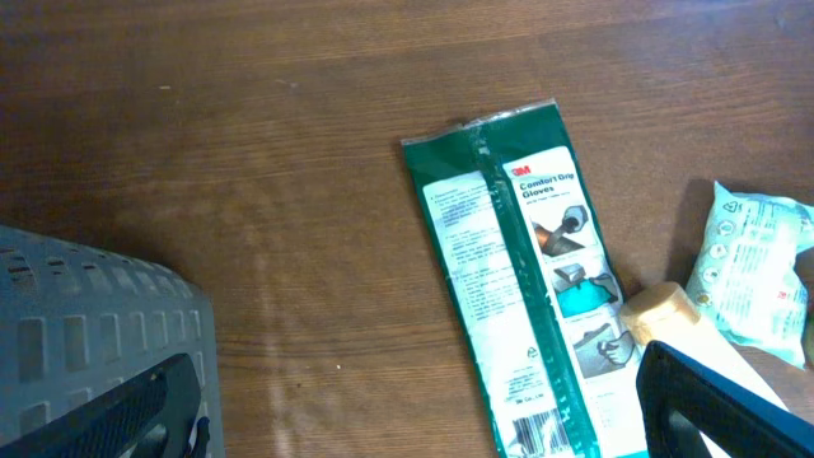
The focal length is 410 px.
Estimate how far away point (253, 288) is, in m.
0.361
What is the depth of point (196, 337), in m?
0.313
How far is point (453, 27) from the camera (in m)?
0.383
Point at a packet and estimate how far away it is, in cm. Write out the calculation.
Position in the image: (536, 291)
Endpoints: (459, 316), (610, 268)
Size in pixels = √((610 − 459)² + (316 − 268)²) = 158 px
Physical size ≈ 12.7 cm
Depth = focal length × physical size ÷ size in pixels = 410 × 12.7 ÷ 158 = 33.0 cm
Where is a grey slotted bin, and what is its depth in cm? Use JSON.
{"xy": [103, 312], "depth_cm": 21.6}
